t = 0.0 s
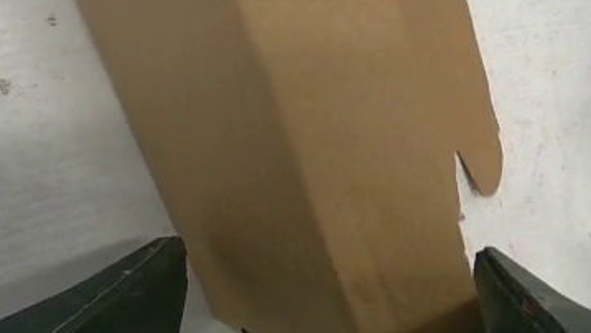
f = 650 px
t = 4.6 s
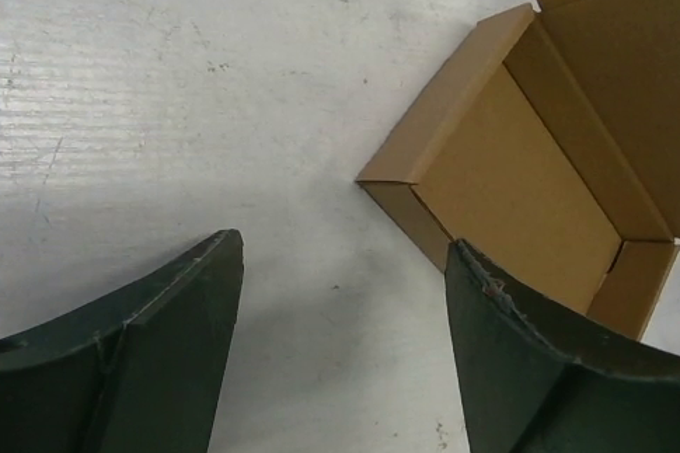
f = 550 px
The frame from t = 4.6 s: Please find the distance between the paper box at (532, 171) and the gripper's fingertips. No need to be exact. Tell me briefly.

approx 0.10 m

